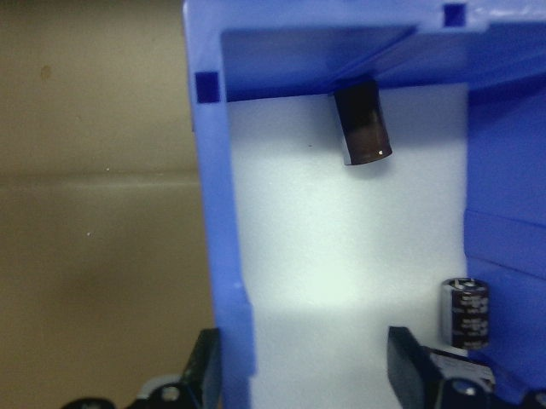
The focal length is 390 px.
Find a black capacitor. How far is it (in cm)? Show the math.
Position in the image: (465, 296)
Edge pixels: (464, 278), (464, 348)
Span in pixels = 348 - 278 = 70 px
Real span ≈ 4.7 cm
Depth = focal length × real span / span in pixels = 390 × 4.7 / 70 = 26.2 cm
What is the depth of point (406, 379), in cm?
13.3
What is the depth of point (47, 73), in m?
0.271
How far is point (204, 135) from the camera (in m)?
0.130
